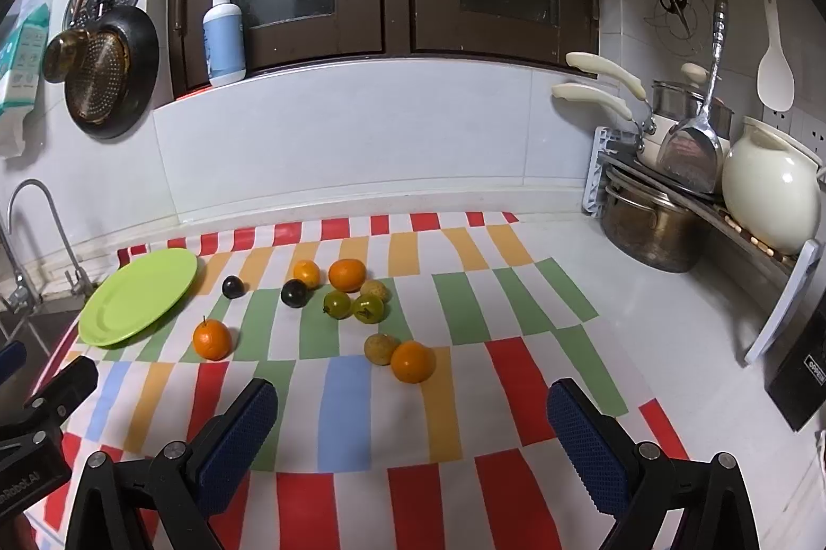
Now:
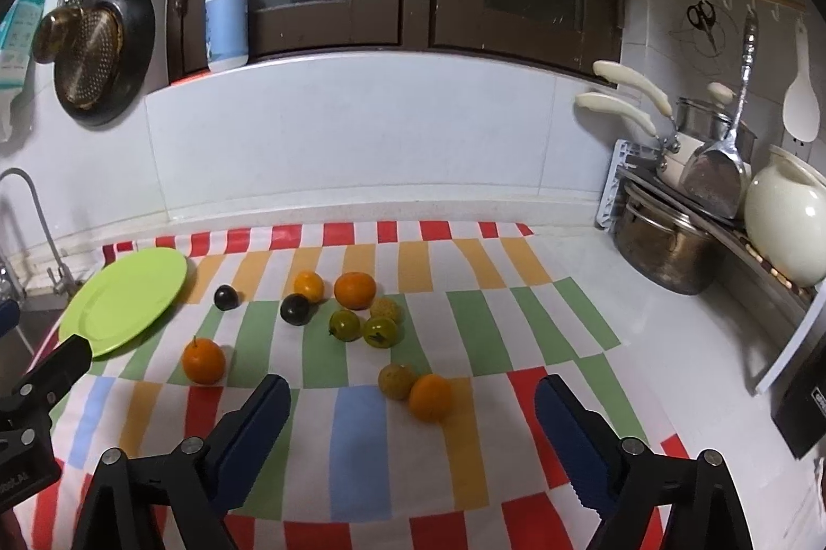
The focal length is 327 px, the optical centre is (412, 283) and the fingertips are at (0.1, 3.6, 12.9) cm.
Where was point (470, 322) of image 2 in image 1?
[452, 299]
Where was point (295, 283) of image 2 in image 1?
[294, 271]
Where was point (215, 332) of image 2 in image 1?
[223, 316]
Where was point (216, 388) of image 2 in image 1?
[223, 363]
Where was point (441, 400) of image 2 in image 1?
[419, 364]
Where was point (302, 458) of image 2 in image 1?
[294, 418]
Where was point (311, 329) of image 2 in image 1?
[308, 310]
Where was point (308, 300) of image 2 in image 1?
[305, 285]
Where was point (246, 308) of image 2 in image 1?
[250, 296]
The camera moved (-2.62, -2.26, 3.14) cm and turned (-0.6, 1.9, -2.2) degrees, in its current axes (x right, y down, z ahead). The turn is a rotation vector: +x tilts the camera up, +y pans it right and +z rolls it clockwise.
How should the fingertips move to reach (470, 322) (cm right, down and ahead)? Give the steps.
Match in image 1: (452, 299)
Lens distortion: small
Without the rotation = (452, 299) rotated by (0.6, -1.9, 2.2) degrees = (440, 297)
Shift in x = 440 − 470 = -30 px
Pixels from centre = 440 − 412 = 28 px
Depth = (focal length × move right − pixels from centre × move ahead) / shift = (327 × (-2.62) − 28 × 3.14) / (-30) = (-856.74 − 87.92) / (-30) = -944.66 / (-30) = 31.5 cm
Right of the camera = (x − centre x) × depth / focal length = (470 − 412) × 31.5 / 327 = 5.6 cm
Down from the camera = (y − centre y) × depth / focal length = (322 − 283) × 31.5 / 327 = 3.8 cm
Offset = (right, down, depth) − fingertips = (5.6, 3.8, 31.5) − (0.1, 3.6, 12.9) = (5.5, 0.2, 18.6) cm
Between the fingers? no
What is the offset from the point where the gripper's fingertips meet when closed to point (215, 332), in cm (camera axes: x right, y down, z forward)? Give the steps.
Match in image 1: (223, 316)
Lens distortion: too large to triangulate
Estimated depth ≈ 28.5 cm
Right of the camera ≈ -19.9 cm
Down from the camera ≈ 5.0 cm
Offset = (right, down, depth) − fingertips = (-19.9, 5.0, 28.5) − (0.1, 3.6, 12.9) = (-20.0, 1.4, 15.6) cm
Between the fingers? no
